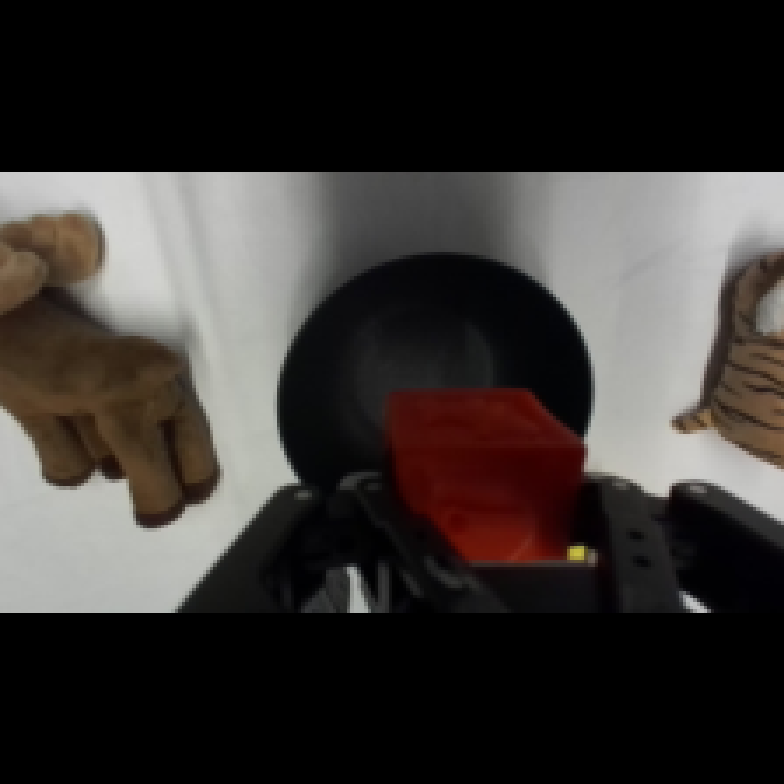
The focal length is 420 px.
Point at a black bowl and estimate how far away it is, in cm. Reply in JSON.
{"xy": [446, 320], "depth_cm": 27.5}
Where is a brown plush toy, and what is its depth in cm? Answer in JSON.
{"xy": [85, 397], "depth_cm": 23.6}
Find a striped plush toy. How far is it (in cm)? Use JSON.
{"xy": [747, 407], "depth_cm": 26.6}
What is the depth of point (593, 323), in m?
0.283
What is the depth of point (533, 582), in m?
0.083
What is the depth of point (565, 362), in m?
0.237
